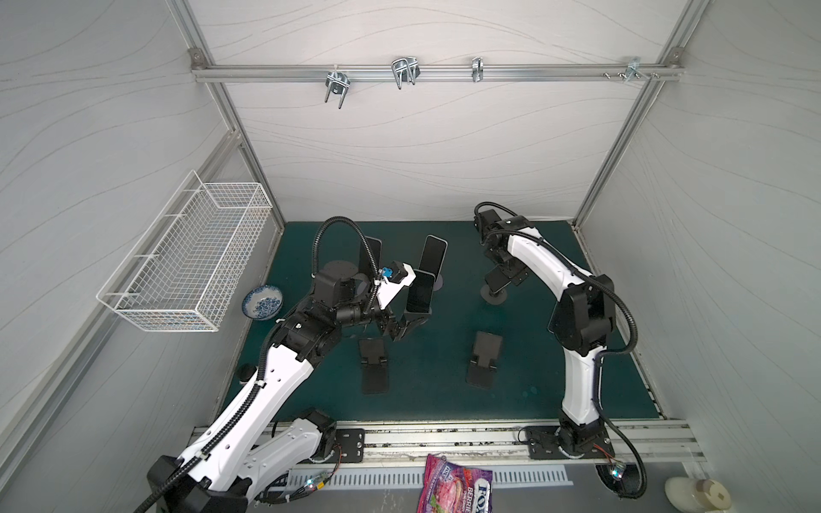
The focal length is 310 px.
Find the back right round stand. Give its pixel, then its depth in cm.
(497, 298), 103.1 cm
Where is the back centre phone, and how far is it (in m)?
(435, 249), 0.972 m
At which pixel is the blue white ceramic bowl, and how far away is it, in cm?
(268, 299), 99.8 cm
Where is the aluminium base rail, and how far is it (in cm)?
(490, 443), 76.9 cm
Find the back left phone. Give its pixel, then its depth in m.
(370, 255), 0.551 m
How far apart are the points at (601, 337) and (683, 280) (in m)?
0.412
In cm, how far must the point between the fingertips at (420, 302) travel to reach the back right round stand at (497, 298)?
44.5
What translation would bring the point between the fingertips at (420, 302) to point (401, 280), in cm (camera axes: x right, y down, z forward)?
-3.6, -5.6, -9.9
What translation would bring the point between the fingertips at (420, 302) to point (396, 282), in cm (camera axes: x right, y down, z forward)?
-4.5, -5.2, -9.8
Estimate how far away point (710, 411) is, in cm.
72.4
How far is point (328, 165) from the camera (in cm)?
106.7
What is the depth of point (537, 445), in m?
0.749
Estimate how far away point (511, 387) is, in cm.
85.5
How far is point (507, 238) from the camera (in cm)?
68.5
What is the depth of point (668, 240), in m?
0.842
